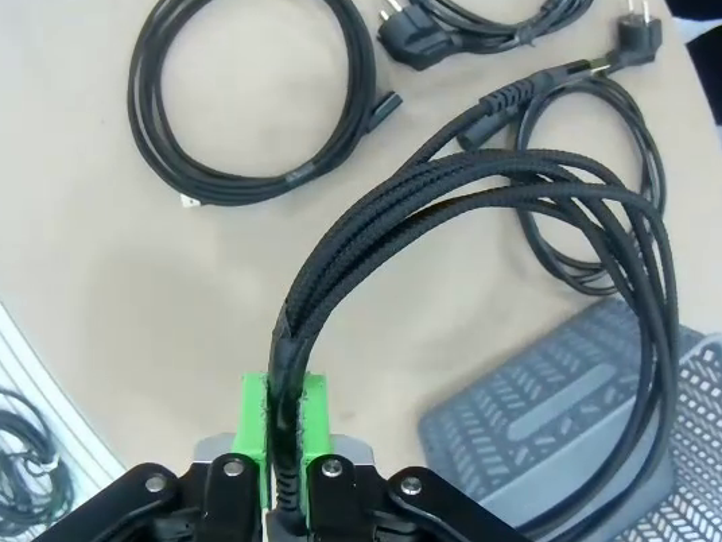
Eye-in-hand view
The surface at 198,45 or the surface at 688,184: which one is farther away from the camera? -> surface at 688,184
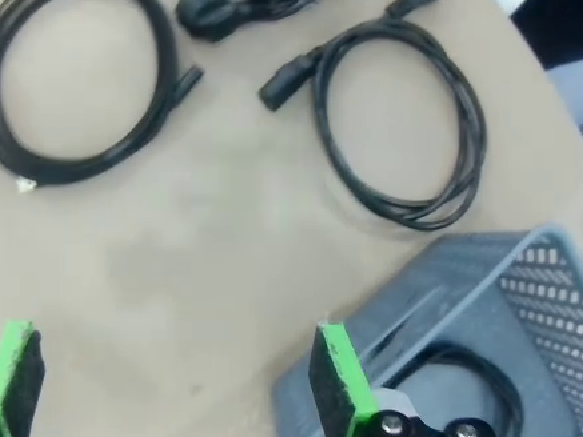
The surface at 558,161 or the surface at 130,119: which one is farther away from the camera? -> surface at 558,161
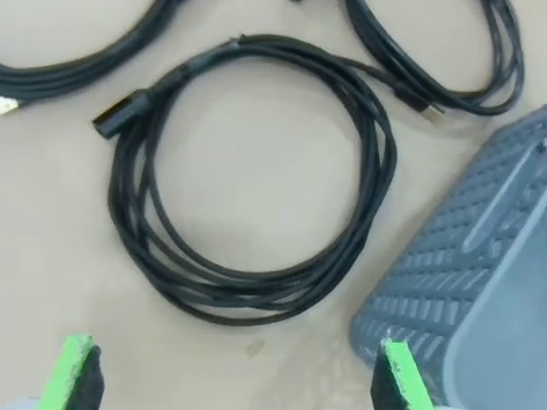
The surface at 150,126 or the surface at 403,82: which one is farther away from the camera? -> surface at 403,82
